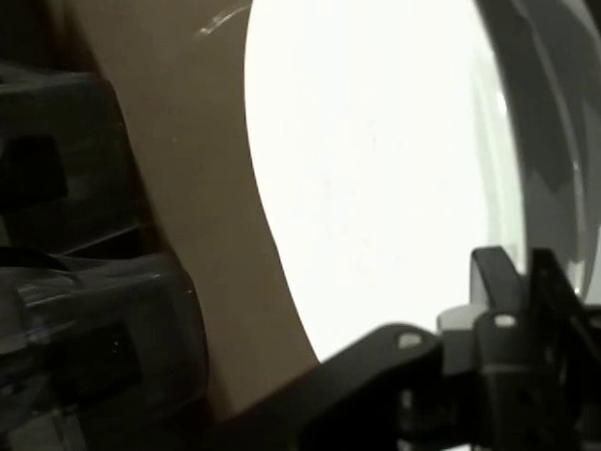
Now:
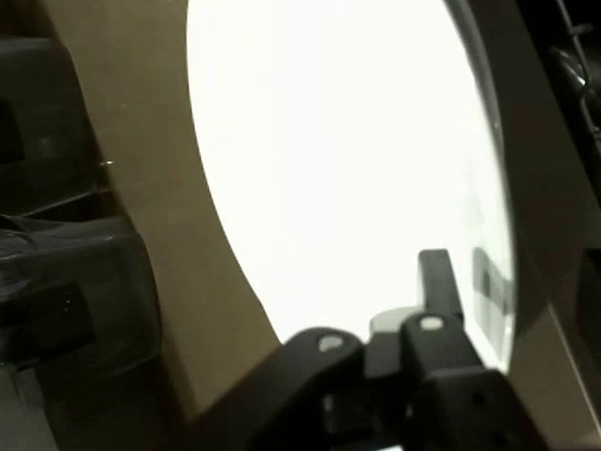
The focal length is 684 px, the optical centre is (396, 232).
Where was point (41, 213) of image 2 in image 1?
[83, 250]
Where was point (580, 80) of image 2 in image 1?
out of view
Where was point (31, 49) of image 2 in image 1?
[73, 84]
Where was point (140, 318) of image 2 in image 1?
[187, 358]
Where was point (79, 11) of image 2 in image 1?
[125, 43]
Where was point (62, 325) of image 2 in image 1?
[107, 367]
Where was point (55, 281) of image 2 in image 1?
[101, 321]
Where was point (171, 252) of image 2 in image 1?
[222, 289]
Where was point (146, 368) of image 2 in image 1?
[188, 407]
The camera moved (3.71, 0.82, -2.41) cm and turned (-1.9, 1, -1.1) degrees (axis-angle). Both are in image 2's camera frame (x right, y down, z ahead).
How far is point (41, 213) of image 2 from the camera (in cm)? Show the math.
In image 1: (83, 250)
Lens distortion: small
Corrected for the turn = (83, 250) rotated by (1.9, -1, 1.1) degrees = (68, 221)
Parallax in x = 68 - 41 = 27 px
Pixels from centre = 68 - 396 = -328 px
Depth = (focal length · move right - pixels from centre · move ahead) / parallax = (684 · 3.71 - (-328) · (-2.41)) / 27 = (2537.64 - 790.48) / 27 = 1747.16 / 27 = 64.7 cm
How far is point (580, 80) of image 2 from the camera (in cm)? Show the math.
In image 1: out of view, so can't triangulate
Estimated depth ≈ 39.6 cm
